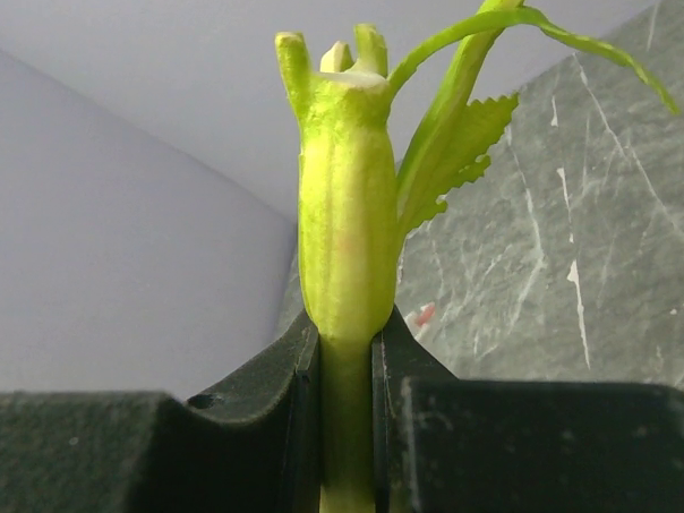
In terms of distance to the camera, which is greater: the spot at pixel column 75, row 257 or the spot at pixel column 352, row 205? Reply in plain English. Depth comparison of the spot at pixel column 75, row 257 and the spot at pixel column 352, row 205: the farther is the spot at pixel column 75, row 257.
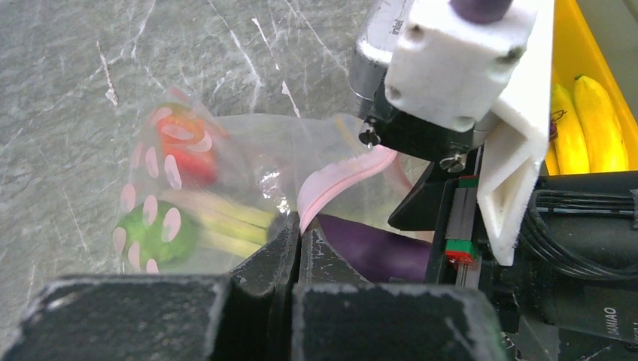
In terms of distance to the camera, which is greater: the spot at pixel column 582, row 283 or the spot at pixel column 320, row 320? Reply in plain English. Depth comparison of the spot at pixel column 582, row 283 and the spot at pixel column 320, row 320: the farther is the spot at pixel column 582, row 283.
